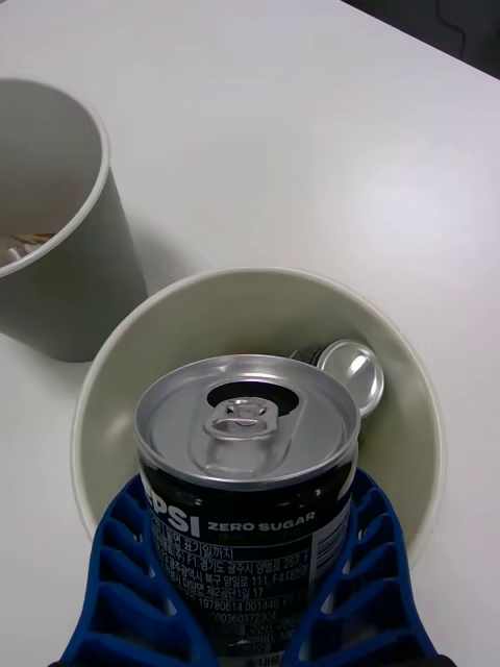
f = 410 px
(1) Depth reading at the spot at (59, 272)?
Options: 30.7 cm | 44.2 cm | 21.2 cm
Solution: 30.7 cm
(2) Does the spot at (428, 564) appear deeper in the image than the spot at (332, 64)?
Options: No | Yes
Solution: No
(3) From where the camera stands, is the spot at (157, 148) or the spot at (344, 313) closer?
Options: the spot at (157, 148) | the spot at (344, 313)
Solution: the spot at (344, 313)
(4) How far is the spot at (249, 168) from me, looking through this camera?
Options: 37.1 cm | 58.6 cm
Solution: 58.6 cm
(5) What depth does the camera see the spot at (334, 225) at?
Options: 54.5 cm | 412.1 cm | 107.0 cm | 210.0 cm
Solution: 54.5 cm
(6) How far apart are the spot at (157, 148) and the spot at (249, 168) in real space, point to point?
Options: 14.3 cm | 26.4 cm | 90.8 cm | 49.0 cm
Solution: 14.3 cm
